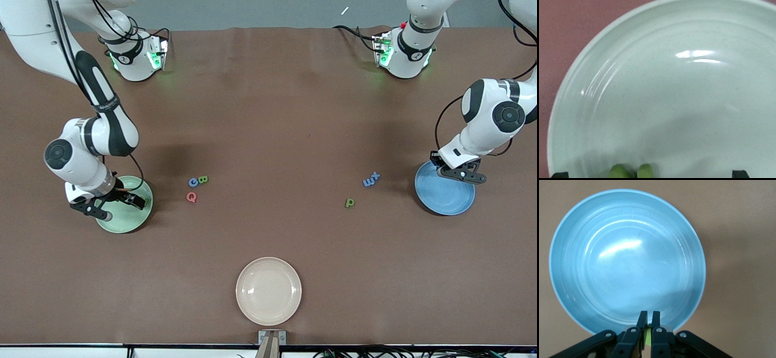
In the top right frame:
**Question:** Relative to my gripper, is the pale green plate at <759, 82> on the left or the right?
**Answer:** Right

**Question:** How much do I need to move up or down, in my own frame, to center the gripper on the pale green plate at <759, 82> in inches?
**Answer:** 2.1 in up

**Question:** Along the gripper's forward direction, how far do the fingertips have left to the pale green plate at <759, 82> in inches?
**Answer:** 0.9 in

